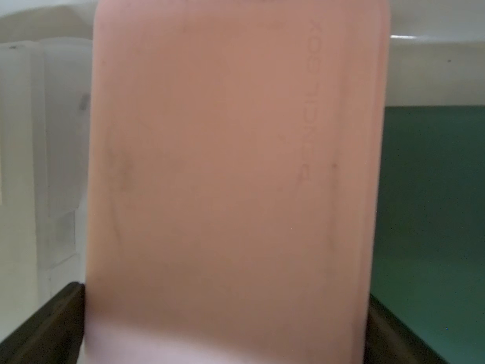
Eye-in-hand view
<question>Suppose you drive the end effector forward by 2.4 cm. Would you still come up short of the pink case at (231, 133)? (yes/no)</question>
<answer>no</answer>
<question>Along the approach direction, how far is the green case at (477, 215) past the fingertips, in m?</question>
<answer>0.007 m</answer>
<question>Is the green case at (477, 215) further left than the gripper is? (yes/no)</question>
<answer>no</answer>
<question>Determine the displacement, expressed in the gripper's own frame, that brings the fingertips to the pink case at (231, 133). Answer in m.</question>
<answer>right: 0.007 m; up: 0.055 m; forward: 0.011 m</answer>
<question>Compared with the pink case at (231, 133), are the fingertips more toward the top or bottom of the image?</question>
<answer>bottom</answer>
